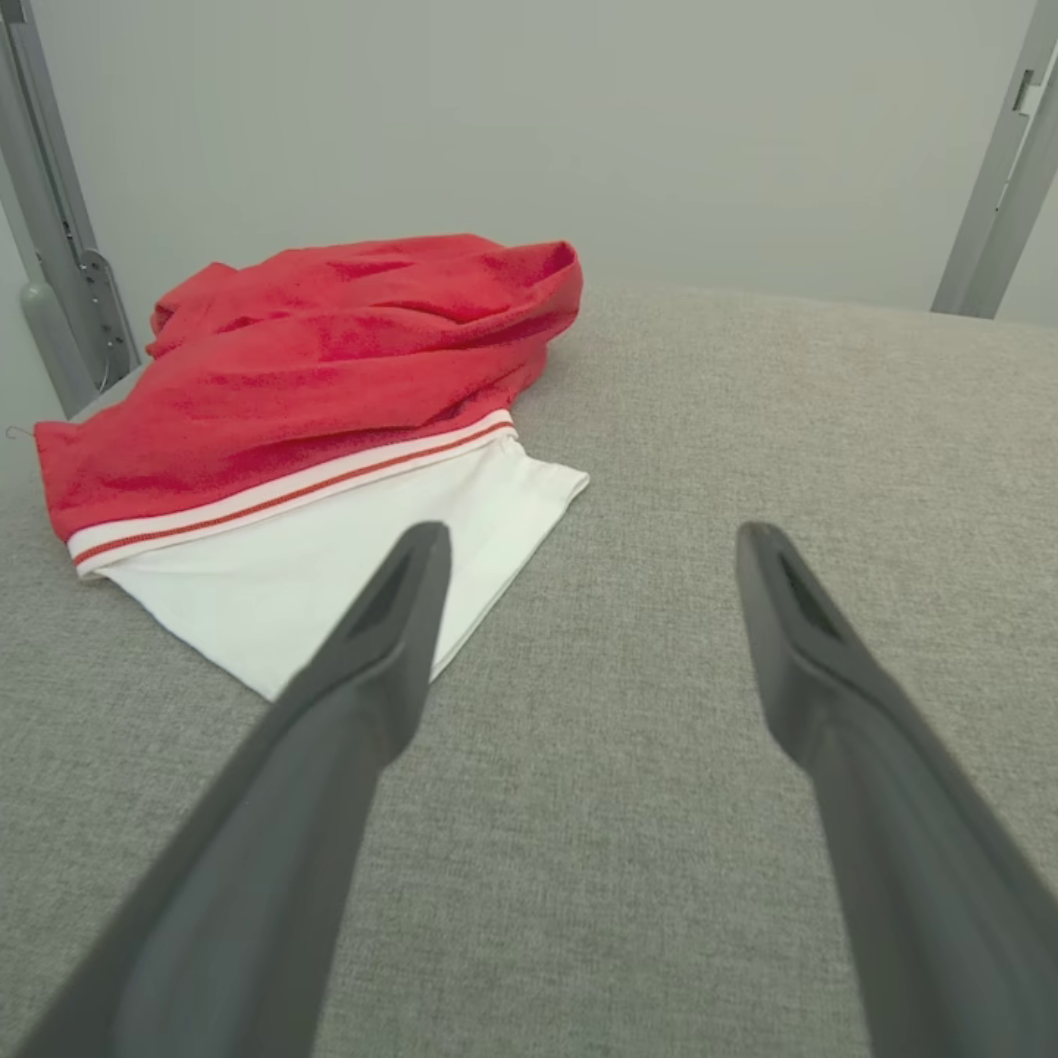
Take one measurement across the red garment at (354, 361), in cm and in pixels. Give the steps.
Real span ≈ 19.5 cm
Endpoints: (112, 407), (571, 320)
Apparent span = √((571 - 112)² + (407 - 320)²) = 467 px
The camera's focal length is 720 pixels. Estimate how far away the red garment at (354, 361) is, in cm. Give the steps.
Depth = focal length × real span / apparent span = 720 × 19.5 / 467 = 30.1 cm
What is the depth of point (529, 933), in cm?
17.3
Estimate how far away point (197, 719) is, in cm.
20.4
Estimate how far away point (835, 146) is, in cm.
71.5
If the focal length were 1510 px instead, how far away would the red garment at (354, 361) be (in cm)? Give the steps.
Depth = focal length × real span / apparent span = 1510 × 19.5 / 467 = 63.1 cm
